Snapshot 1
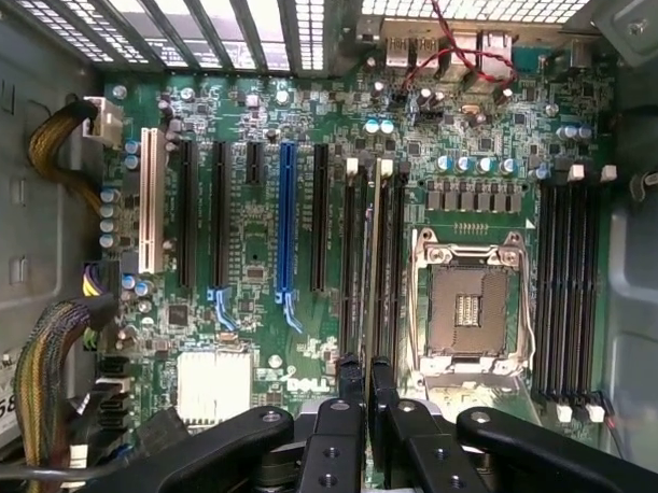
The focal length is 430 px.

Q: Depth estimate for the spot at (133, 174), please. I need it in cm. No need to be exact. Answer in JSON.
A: {"estimate_cm": 26}
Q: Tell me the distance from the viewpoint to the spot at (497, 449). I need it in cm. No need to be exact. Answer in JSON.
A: {"estimate_cm": 9}
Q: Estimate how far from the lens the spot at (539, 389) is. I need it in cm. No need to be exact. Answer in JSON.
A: {"estimate_cm": 27}
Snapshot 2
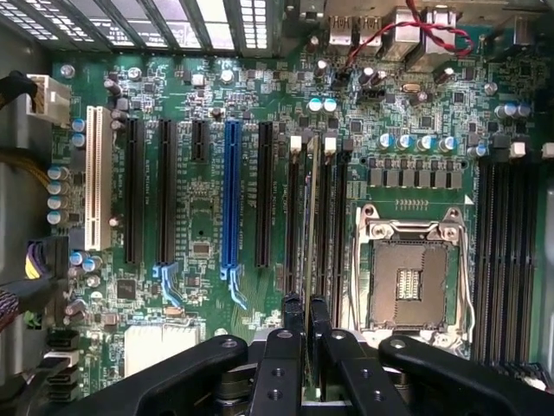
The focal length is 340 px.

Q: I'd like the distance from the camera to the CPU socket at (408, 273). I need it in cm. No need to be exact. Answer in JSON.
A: {"estimate_cm": 22}
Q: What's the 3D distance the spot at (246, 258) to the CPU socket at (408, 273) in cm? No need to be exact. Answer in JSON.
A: {"estimate_cm": 10}
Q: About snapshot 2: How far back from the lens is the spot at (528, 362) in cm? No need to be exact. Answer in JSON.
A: {"estimate_cm": 22}
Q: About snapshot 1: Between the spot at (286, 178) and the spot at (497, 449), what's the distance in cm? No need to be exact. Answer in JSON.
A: {"estimate_cm": 19}
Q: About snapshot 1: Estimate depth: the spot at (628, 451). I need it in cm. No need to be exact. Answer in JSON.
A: {"estimate_cm": 25}
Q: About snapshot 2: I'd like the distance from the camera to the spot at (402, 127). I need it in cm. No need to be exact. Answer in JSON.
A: {"estimate_cm": 22}
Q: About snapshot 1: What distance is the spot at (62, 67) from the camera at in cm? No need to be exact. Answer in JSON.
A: {"estimate_cm": 23}
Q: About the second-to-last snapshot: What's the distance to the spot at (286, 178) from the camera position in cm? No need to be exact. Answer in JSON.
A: {"estimate_cm": 26}
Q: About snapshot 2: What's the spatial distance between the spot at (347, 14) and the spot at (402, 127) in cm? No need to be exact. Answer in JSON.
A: {"estimate_cm": 8}
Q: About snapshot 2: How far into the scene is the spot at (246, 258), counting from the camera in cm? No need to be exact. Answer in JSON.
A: {"estimate_cm": 22}
